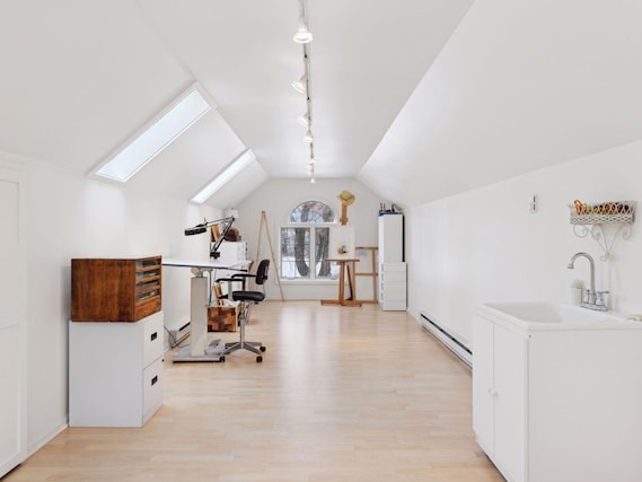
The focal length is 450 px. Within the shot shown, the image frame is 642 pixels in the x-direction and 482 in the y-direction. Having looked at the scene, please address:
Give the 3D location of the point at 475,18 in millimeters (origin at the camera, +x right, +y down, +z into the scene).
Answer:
(839, -1205, 2406)

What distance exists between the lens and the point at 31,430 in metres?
2.91

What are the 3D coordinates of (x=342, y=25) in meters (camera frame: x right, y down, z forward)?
(0.13, -1.26, 2.59)

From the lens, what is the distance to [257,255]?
9638mm

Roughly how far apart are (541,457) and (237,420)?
214 cm

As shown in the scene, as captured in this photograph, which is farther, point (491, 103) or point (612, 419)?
point (491, 103)

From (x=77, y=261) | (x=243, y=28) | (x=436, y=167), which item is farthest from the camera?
(x=436, y=167)

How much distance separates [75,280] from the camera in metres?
3.31

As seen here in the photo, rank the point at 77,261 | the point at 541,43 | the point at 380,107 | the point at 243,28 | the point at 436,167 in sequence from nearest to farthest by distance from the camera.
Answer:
the point at 541,43, the point at 243,28, the point at 77,261, the point at 380,107, the point at 436,167

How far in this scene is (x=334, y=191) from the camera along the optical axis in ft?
31.8

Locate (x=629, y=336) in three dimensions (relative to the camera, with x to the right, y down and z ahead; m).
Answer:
(1.56, 0.49, 2.24)

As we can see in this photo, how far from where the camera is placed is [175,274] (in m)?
6.05

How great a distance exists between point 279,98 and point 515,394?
3035 mm

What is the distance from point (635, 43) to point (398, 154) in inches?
154

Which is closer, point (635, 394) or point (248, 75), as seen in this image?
point (635, 394)

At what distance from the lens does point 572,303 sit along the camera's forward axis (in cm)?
282

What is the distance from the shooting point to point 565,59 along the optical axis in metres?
2.17

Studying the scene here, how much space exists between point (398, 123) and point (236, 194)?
4.73m

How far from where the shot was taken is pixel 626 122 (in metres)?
2.29

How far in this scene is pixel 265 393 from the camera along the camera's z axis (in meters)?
4.00

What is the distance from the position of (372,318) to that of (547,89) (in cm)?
561

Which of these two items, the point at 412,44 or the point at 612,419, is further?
the point at 412,44

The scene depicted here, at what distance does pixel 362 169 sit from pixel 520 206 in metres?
4.77
